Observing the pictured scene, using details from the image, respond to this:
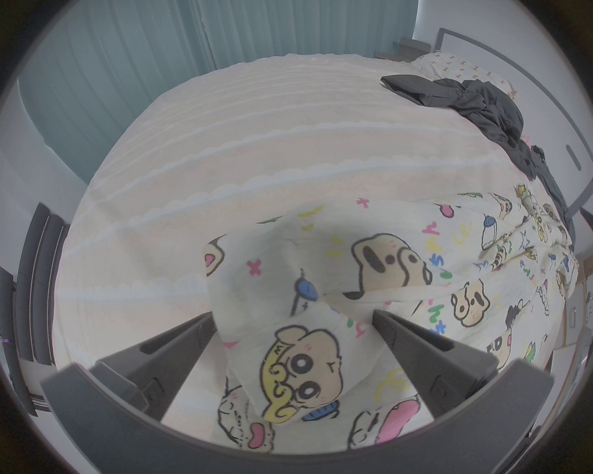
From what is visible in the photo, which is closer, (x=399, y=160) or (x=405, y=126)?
(x=399, y=160)

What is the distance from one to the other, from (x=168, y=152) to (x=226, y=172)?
140 millimetres

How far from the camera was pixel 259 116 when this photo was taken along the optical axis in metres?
0.191

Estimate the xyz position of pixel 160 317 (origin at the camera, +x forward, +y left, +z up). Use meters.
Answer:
(0.086, 0.097, -0.058)

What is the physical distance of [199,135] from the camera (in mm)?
187

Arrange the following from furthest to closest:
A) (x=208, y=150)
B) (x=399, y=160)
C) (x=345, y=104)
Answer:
(x=345, y=104) → (x=208, y=150) → (x=399, y=160)

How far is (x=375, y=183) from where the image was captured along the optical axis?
0.122m

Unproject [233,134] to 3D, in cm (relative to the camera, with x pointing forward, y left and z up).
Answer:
(17.4, 7.9, 13.0)

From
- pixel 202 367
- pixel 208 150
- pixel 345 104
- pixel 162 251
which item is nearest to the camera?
pixel 202 367

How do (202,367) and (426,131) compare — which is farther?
(426,131)

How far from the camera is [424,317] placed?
7.6 cm

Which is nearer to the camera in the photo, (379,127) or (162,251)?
(162,251)

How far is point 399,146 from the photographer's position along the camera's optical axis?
5.75 inches

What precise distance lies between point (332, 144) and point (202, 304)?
180mm

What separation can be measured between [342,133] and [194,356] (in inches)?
9.03

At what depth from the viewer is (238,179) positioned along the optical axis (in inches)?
5.32

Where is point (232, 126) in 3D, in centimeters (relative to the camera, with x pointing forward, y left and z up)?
(18.5, 8.7, 15.3)

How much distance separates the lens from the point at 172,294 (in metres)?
0.093

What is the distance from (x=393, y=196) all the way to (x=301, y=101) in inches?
8.57

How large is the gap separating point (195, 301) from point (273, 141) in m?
0.166

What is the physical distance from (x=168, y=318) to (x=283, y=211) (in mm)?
114

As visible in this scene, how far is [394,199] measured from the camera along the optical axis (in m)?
0.114

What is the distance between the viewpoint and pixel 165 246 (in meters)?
0.111
